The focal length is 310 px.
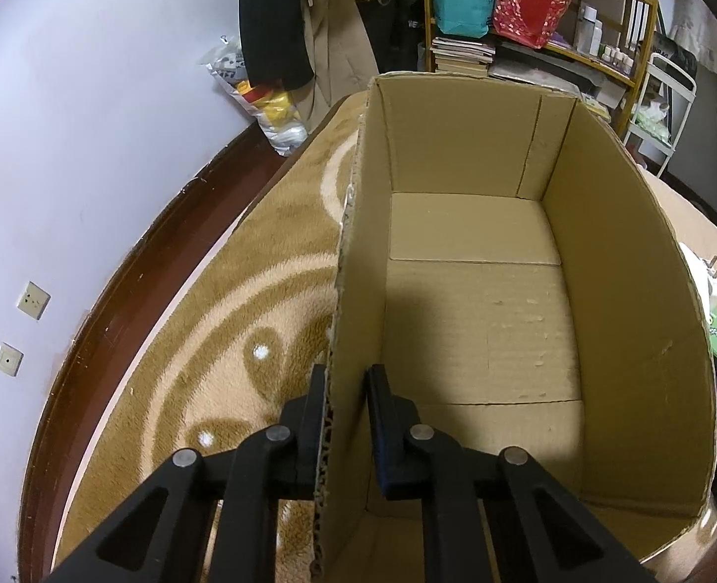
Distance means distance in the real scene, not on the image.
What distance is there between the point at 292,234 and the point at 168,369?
0.157 meters

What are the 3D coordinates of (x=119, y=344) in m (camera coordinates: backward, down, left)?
(-0.750, 0.167, 0.764)

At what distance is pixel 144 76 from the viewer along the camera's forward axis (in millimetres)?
531

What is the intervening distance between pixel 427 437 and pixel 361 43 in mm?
987

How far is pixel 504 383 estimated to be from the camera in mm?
163

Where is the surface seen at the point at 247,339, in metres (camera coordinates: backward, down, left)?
(-0.213, 0.035, 0.081)

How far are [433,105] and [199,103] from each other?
94.3 cm

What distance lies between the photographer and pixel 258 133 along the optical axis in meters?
1.023

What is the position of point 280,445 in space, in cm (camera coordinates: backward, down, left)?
(-6.9, 3.9, 2.0)

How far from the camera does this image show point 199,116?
2.556 feet

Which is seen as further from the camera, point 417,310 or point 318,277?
point 318,277

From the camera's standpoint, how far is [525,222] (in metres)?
0.213

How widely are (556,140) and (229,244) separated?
0.956 feet

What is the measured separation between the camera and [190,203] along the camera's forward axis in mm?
911

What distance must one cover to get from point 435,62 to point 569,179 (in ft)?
2.836

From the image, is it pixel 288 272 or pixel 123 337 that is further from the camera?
pixel 123 337

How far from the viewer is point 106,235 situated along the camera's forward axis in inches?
26.65

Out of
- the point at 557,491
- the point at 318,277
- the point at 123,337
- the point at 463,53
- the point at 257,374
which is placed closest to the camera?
the point at 557,491

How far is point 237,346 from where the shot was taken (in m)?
0.211

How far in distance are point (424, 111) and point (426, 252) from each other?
0.323 feet

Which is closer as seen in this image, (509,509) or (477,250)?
(509,509)

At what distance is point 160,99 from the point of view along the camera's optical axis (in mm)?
626

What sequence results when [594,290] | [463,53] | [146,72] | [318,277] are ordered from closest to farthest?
[594,290] < [318,277] < [146,72] < [463,53]
